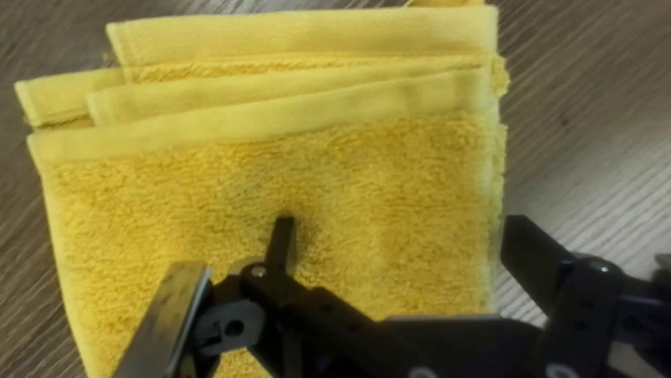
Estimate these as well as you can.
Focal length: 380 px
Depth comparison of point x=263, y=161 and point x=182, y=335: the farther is point x=263, y=161.
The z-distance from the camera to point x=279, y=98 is fifteen centimetres.
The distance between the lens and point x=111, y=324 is seventeen centimetres.
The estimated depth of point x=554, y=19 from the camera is sixteen centimetres.
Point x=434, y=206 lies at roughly sixteen centimetres from the camera.
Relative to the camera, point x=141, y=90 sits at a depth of fifteen centimetres.
